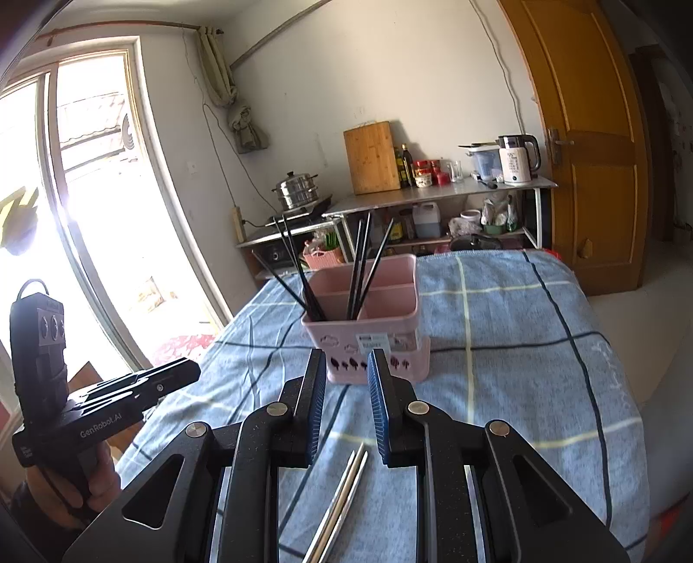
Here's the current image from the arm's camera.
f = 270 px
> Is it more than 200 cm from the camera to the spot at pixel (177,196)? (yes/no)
no
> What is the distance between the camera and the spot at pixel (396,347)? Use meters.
About 0.311 m from the camera.
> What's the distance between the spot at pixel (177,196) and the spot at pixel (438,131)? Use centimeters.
That's roughly 156.1 cm.
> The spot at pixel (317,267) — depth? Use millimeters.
It's roughly 1547 mm from the lens.
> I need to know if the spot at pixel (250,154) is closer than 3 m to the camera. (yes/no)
yes
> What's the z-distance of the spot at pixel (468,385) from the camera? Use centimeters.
Maybe 29.2 cm.
